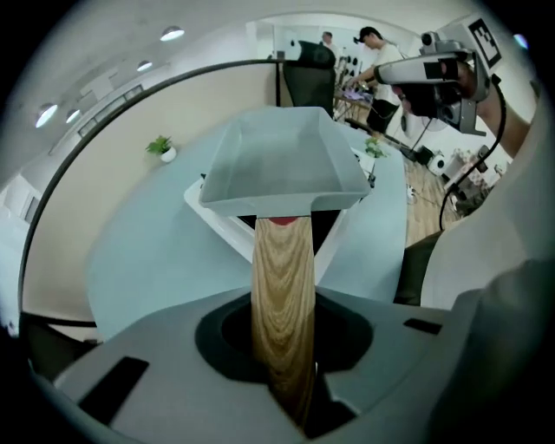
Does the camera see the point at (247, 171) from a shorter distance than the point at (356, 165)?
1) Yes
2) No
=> 2
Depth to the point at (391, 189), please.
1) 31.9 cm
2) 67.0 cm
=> 1
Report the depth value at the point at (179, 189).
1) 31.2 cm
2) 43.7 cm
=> 1
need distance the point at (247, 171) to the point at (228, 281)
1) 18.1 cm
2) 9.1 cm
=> 1
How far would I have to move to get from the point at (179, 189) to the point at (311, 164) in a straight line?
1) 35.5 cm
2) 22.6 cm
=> 1
